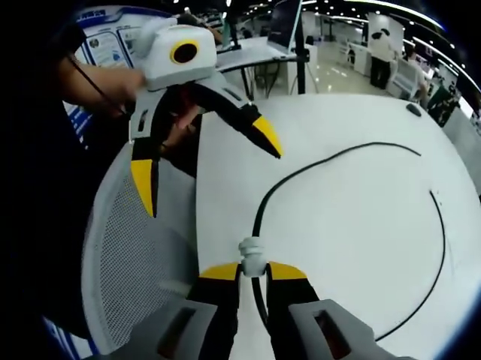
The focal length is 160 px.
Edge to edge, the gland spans 1.7 cm.
